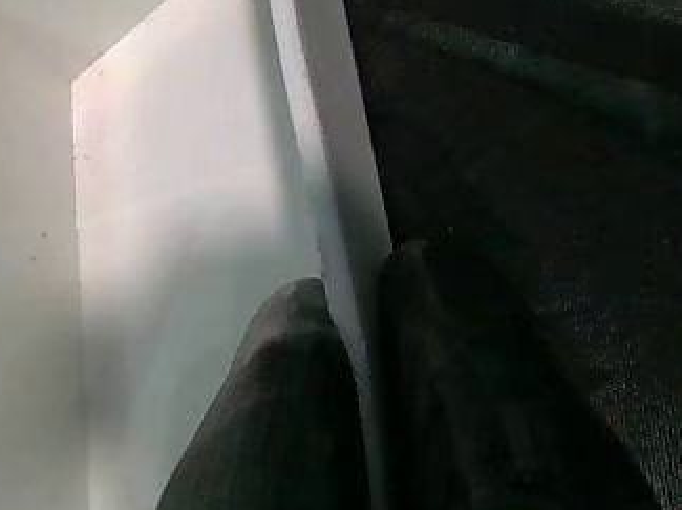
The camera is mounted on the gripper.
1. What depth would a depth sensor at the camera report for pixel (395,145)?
12.5 centimeters
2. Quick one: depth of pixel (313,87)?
8.9 centimeters
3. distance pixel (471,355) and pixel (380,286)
1.9 centimeters
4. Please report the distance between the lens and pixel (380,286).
8.9 centimeters
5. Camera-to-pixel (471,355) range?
7.2 centimeters
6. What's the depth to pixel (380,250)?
9.5 centimeters
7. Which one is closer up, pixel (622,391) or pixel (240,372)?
pixel (240,372)
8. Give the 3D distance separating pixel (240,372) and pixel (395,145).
5.8 centimeters
